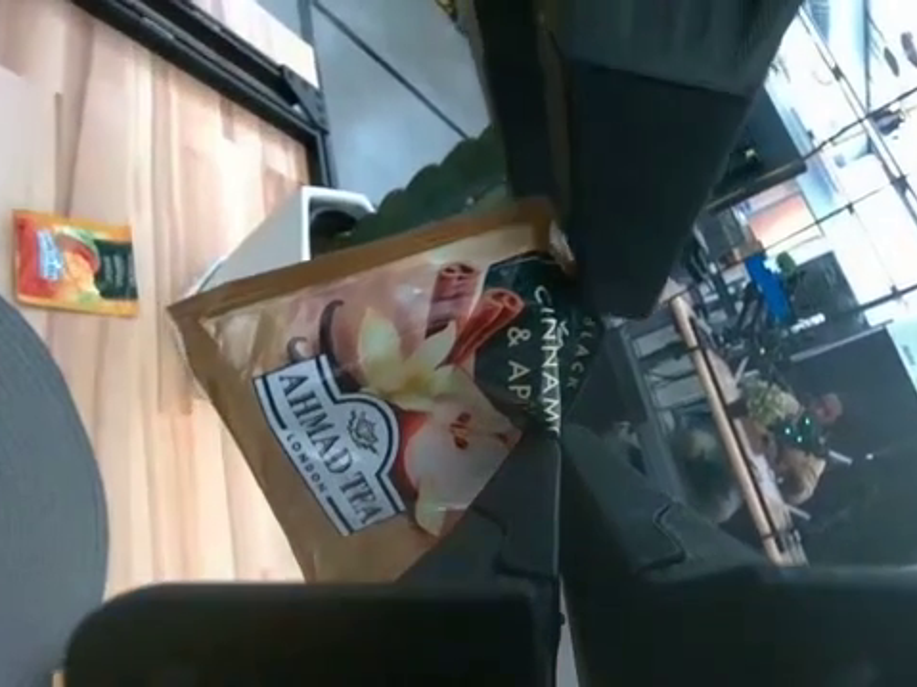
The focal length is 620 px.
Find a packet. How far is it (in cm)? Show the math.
Pixel: (374, 353)
Endpoints: (242, 451), (560, 356)
Apparent size = √((560 − 242)² + (451 − 356)²) = 332 px
Real size ≈ 6.0 cm
Distance = focal length × real size / apparent size = 620 × 6.0 / 332 = 11.2 cm
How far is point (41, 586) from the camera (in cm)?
32.2
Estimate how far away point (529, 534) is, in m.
0.067
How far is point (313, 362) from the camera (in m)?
0.111
